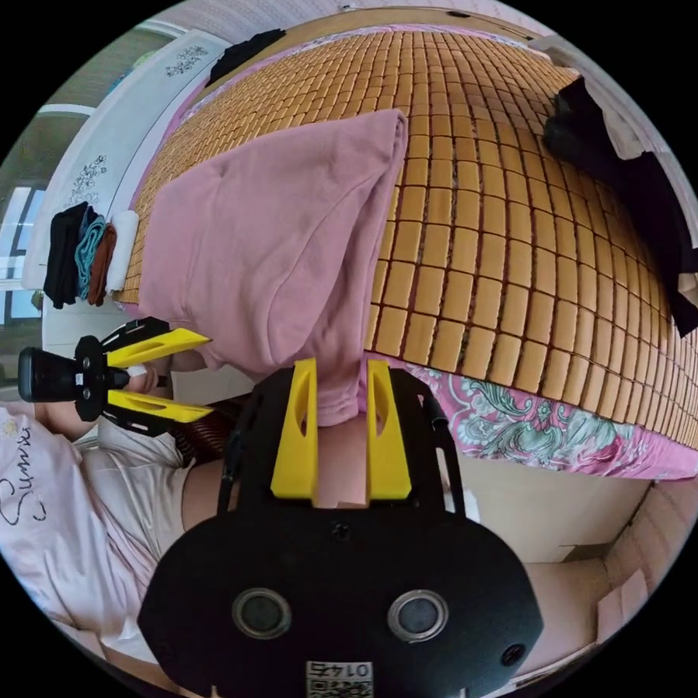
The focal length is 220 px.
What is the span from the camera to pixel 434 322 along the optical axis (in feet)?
0.572

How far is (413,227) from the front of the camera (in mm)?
179

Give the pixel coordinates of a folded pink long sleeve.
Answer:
(279, 236)

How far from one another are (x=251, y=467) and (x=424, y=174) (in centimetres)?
26.3

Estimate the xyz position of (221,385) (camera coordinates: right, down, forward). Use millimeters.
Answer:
(-712, 200, 1088)

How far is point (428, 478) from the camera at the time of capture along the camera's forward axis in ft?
0.194

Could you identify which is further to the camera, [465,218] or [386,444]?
[465,218]

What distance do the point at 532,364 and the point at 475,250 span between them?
10.7 centimetres

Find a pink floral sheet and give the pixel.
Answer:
(543, 434)

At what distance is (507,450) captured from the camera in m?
0.169

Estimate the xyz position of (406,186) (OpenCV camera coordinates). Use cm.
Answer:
(5.7, -16.1, 18.0)

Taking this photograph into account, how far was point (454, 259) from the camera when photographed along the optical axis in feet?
0.548

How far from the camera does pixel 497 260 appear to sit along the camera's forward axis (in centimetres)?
15.3

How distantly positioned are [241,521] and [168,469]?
0.441 meters

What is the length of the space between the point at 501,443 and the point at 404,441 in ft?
0.576

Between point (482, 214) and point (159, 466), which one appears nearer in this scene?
point (482, 214)

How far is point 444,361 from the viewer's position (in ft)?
0.564

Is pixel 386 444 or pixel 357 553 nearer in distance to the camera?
pixel 357 553

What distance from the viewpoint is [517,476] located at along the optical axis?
579mm
